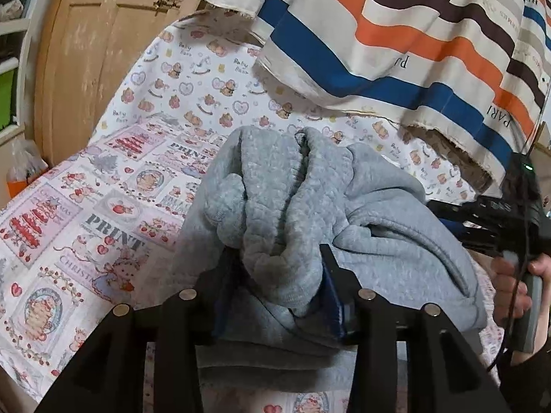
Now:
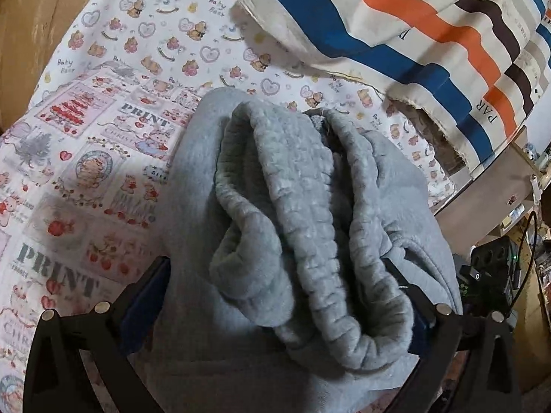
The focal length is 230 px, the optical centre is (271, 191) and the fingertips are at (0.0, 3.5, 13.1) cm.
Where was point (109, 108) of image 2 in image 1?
[161, 145]
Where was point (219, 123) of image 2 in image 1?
[233, 148]
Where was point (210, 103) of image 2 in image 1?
[234, 138]
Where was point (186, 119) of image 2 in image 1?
[218, 153]
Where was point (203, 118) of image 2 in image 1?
[226, 148]
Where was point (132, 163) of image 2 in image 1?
[178, 180]
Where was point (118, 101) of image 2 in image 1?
[168, 141]
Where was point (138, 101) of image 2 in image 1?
[183, 142]
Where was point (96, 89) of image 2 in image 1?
[150, 131]
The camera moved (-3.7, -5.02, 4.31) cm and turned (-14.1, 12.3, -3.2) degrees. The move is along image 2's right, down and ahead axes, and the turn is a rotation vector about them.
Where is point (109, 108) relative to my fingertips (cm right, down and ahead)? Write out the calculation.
In image 1: (161, 145)
Lens distortion: too large to triangulate
Estimated depth ≈ 16.6 cm
Right of the camera ≈ -15.2 cm
Down from the camera ≈ -7.8 cm
From the fingertips = (right, down, depth) − fingertips = (-15.2, -7.8, 16.6) − (0.0, 3.5, 13.1) = (-15.2, -11.3, 3.5) cm
Between the fingers? no
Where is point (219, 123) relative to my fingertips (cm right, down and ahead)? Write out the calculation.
In image 1: (233, 148)
Lens distortion: small
With the camera's turn undone = (233, 148) rotated by (14.1, -12.3, 3.2) degrees = (178, 76)
Parallax in y = 76 − 123 = -47 px
Pixels from centre = 76 − 191 = -115 px
Depth = (focal length × move down − pixels from centre × move ahead) / parallax = (230 × (-5.02) − (-115) × 4.31) / (-47) = (-1154.6 − (-495.65)) / (-47) = -658.95 / (-47) = 14.0 cm
Right of the camera ≈ -3.3 cm
Down from the camera ≈ -4.3 cm
From the fingertips = (right, down, depth) − fingertips = (-3.3, -4.3, 14.0) − (0.0, 3.5, 13.1) = (-3.3, -7.8, 0.9) cm
Between the fingers? no
